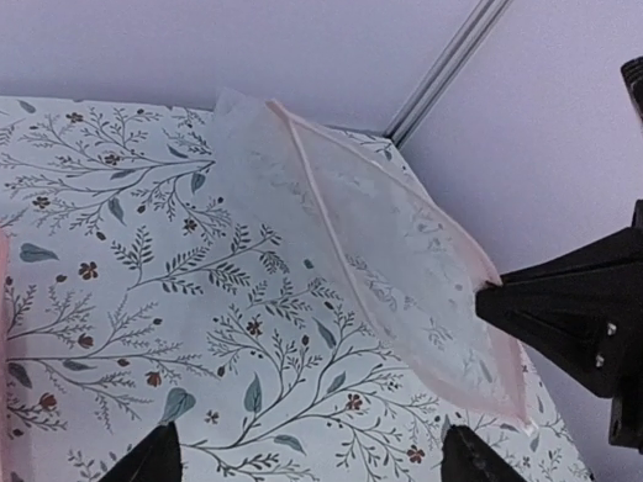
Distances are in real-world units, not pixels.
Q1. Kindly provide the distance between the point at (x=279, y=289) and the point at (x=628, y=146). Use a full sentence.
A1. The point at (x=628, y=146) lies at a distance from the point at (x=279, y=289) of about 18.7 in.

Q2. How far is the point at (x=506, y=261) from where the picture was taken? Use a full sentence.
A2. The point at (x=506, y=261) has a depth from the camera of 23.4 in.

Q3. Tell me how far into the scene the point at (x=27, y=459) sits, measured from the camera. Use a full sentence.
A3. From where the picture was taken, the point at (x=27, y=459) is about 7.5 in away.

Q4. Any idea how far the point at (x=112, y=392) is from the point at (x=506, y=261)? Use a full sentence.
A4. The segment joining the point at (x=112, y=392) and the point at (x=506, y=261) has a length of 21.6 in.

